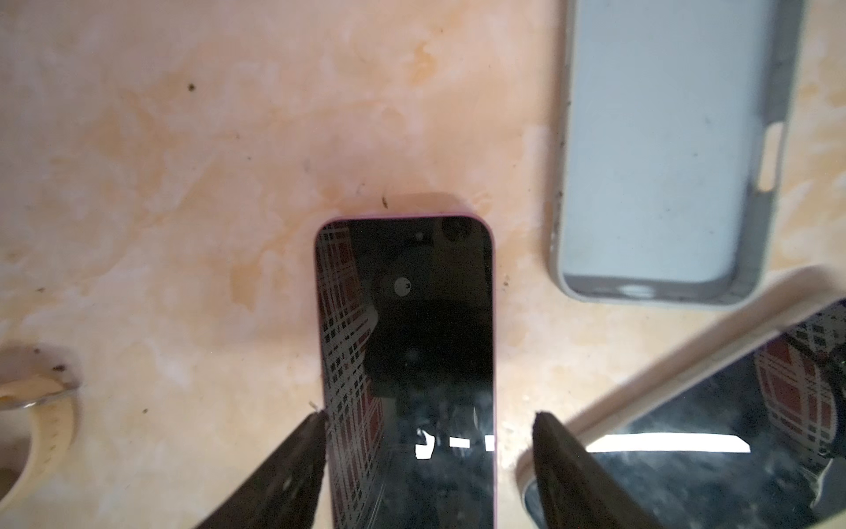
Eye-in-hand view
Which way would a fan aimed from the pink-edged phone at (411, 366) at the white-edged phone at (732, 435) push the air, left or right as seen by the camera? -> Right
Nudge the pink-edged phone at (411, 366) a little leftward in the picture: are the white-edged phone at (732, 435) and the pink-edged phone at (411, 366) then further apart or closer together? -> Further apart
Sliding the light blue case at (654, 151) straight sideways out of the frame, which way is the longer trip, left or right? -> Left
